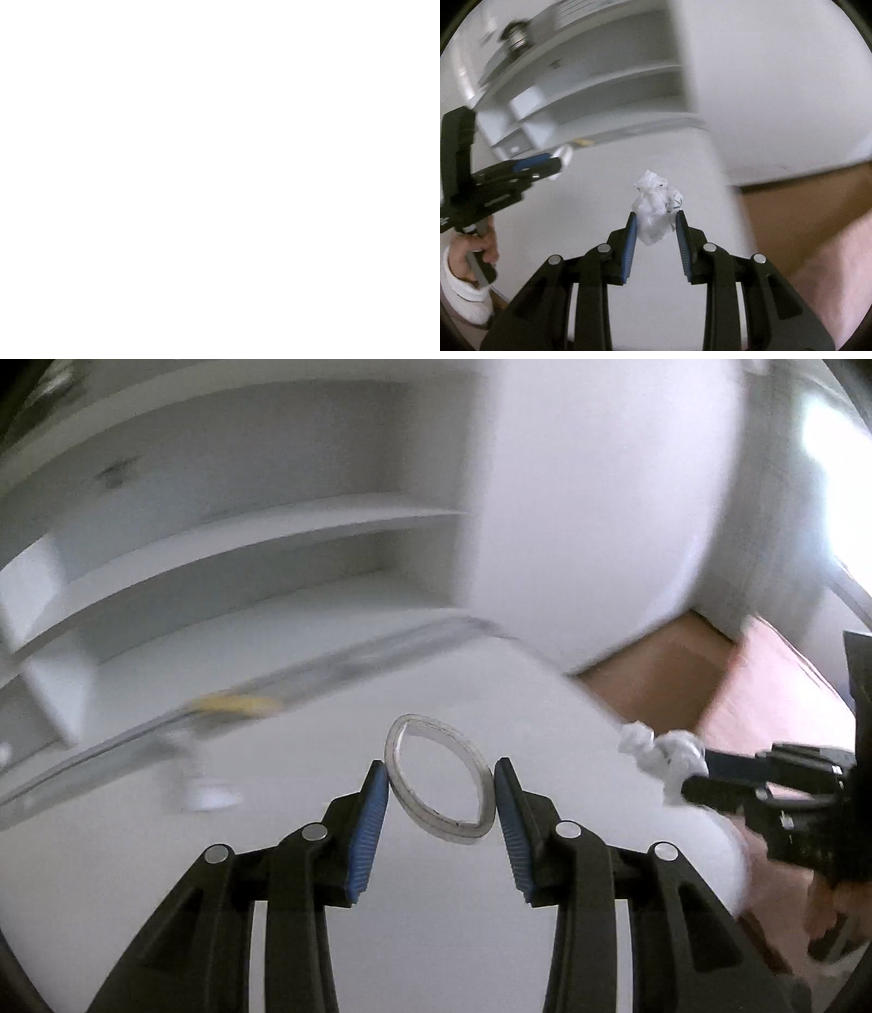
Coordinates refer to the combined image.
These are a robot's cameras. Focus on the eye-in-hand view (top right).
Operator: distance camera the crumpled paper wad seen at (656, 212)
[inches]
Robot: 4.9 in
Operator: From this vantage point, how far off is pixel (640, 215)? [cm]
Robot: 12.4 cm
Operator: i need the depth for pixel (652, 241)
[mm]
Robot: 129 mm
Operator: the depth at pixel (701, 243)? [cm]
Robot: 8.4 cm
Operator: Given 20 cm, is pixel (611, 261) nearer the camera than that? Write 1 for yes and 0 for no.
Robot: 1
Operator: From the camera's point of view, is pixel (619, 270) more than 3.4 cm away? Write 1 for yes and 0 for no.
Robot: 1
